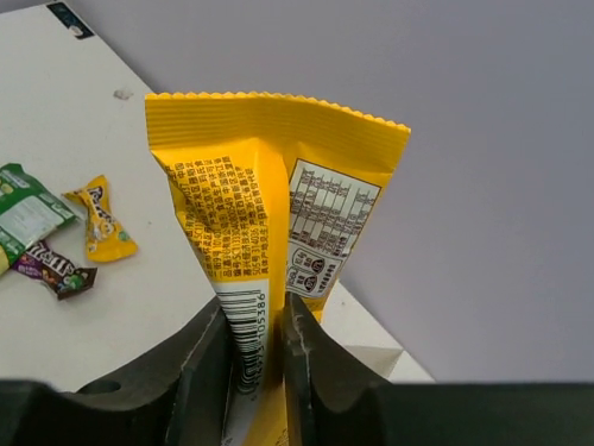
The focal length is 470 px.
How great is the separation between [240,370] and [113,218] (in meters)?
0.554

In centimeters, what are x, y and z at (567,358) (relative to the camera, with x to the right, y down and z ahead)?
(29.6, 14.8, 50.8)

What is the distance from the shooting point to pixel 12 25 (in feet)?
2.669

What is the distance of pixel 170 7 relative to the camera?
70.1 centimetres

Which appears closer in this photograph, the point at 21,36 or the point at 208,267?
the point at 208,267

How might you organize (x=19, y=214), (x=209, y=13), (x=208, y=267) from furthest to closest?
(x=209, y=13)
(x=19, y=214)
(x=208, y=267)

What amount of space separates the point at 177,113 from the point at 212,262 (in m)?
0.036

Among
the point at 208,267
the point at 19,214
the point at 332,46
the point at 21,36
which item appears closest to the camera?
the point at 208,267

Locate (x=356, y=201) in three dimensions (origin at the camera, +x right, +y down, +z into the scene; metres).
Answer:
(0.016, -0.006, 0.127)

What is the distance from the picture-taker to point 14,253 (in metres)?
0.550

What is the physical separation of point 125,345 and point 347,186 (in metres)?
0.512

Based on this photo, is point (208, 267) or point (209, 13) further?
point (209, 13)

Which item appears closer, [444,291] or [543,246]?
[543,246]

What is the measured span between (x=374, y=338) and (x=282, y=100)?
60.0 cm

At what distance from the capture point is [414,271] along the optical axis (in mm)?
609

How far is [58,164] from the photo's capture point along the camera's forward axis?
677mm

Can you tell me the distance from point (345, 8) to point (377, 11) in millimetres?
41

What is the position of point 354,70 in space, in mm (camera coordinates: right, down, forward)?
(64, -170, 534)

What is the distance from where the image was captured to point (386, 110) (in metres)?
0.528

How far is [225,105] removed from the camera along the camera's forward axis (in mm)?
112

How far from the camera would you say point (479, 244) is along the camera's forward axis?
20.61 inches

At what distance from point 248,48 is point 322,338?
1.940 feet

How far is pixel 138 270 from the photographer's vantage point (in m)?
0.619
